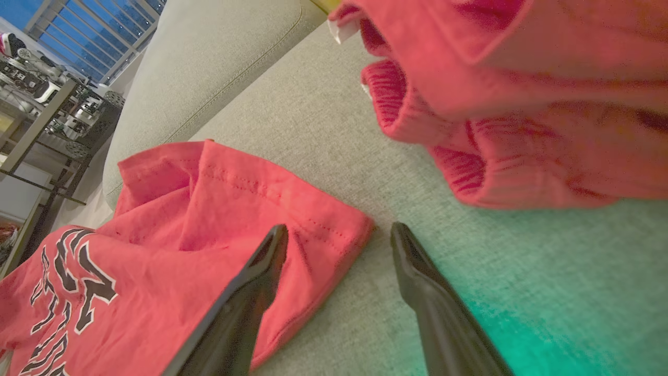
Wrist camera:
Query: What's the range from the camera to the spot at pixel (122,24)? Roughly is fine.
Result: About 243 centimeters from the camera.
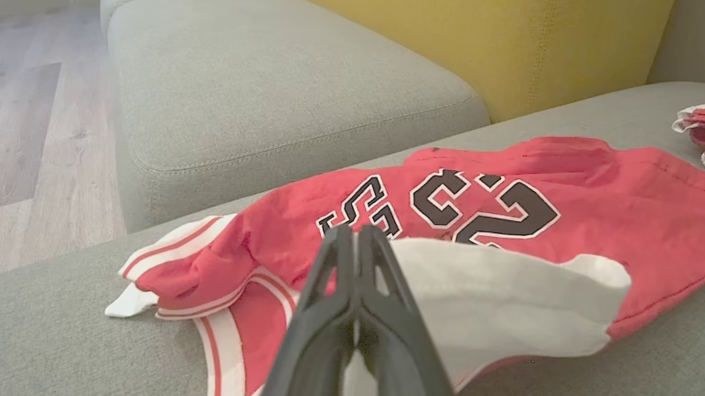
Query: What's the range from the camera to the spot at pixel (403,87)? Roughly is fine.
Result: About 70 centimeters from the camera.
